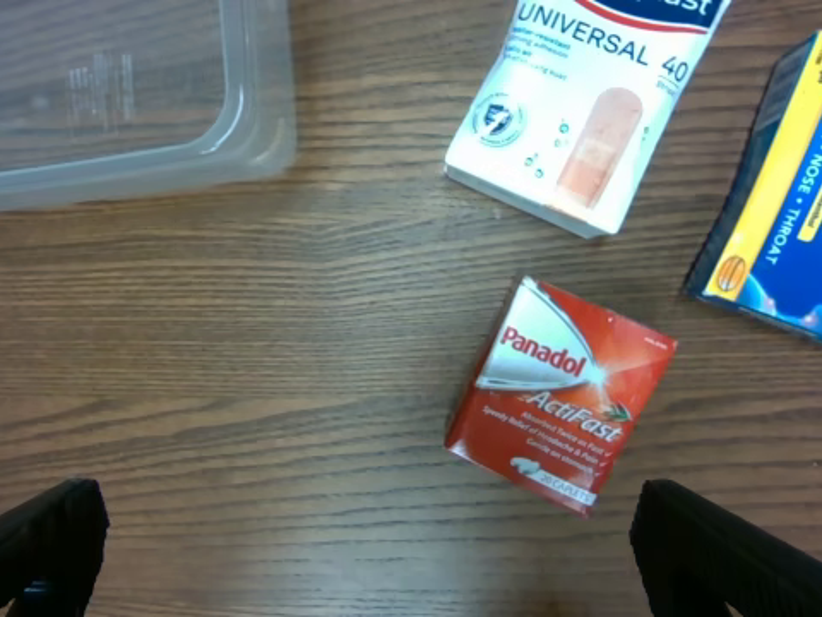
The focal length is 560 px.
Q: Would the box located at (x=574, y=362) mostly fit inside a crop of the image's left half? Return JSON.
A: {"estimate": "no"}
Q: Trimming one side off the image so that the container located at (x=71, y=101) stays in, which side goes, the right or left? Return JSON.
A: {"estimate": "right"}
